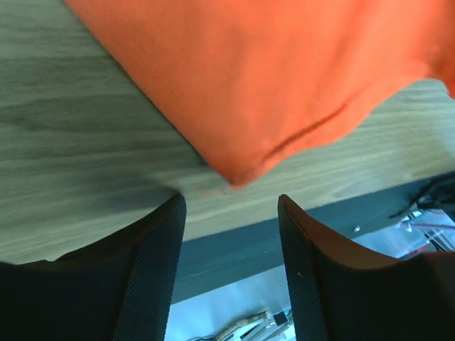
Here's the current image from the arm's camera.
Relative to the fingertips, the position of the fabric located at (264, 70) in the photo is higher.
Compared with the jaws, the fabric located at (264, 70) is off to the right.
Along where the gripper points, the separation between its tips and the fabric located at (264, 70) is 0.013 m.
